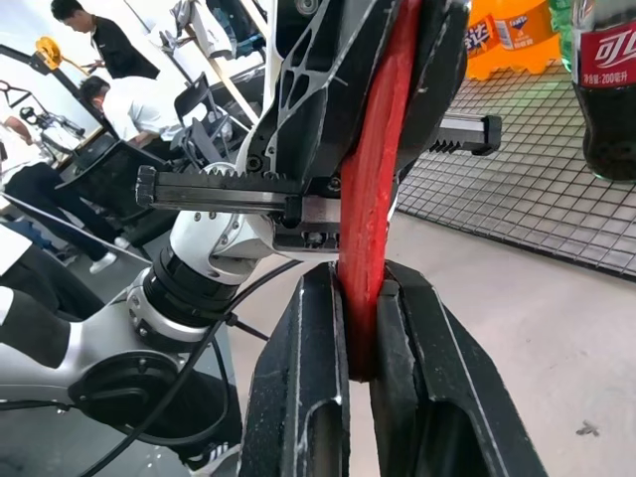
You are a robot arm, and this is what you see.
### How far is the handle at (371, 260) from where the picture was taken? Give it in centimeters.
Around 7.2 centimeters.

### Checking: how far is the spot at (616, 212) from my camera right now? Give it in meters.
Around 0.242 meters.

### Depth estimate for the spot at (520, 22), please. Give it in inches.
Around 13.7 inches.

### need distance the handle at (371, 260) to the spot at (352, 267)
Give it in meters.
Around 0.004 meters.

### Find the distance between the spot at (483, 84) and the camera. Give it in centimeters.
Around 42.6 centimeters.

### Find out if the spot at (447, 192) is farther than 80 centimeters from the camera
No.

